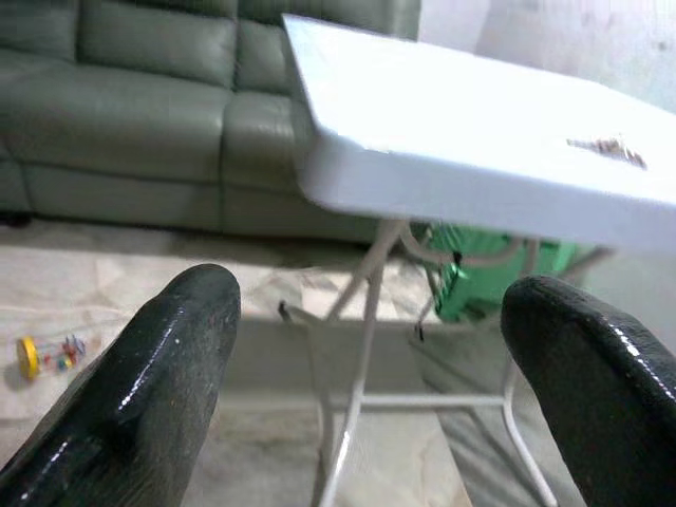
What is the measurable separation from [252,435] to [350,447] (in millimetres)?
203

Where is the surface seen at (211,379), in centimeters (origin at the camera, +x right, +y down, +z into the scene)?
(-2.6, 2.5, 8.4)

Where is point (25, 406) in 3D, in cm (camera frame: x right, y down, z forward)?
(-61.6, 30.2, 83.0)

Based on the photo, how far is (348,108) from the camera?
31.1 centimetres

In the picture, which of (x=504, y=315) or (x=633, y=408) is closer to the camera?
(x=633, y=408)

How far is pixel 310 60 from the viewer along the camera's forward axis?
1.502ft

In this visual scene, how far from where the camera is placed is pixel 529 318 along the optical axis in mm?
92

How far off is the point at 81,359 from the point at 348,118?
0.920m

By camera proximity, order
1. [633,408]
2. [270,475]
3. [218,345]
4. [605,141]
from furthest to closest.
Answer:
1. [270,475]
2. [605,141]
3. [218,345]
4. [633,408]

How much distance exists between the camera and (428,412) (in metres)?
1.003

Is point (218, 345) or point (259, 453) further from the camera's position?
point (259, 453)

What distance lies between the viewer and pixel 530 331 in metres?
0.091

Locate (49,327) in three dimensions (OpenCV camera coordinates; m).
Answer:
(-0.677, 0.178, 0.985)

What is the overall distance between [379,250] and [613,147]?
15.24 inches

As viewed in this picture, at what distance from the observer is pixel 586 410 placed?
0.236 ft

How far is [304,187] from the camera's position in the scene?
276 mm

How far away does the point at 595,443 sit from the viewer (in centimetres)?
7.0

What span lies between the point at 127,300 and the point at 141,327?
3.826 feet

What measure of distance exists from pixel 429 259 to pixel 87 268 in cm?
93.9

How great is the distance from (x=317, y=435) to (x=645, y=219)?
78.9 centimetres

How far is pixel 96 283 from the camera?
113.4 cm

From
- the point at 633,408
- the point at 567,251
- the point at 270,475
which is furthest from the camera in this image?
the point at 567,251

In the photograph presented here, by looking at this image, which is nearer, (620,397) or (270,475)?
(620,397)
